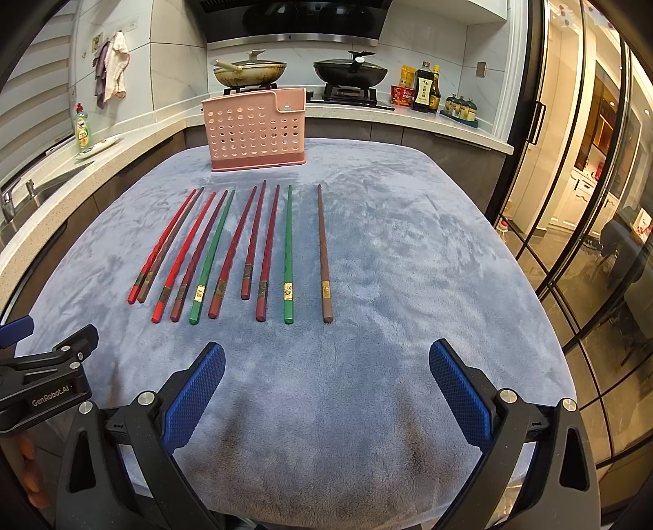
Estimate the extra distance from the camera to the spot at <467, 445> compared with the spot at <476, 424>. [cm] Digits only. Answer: 6.0
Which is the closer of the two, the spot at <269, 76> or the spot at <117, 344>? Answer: spot at <117, 344>
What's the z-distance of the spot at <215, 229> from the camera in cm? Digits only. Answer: 28.4
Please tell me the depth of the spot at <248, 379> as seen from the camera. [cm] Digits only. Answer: 16.0
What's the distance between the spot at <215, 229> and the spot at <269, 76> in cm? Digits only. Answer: 91.0
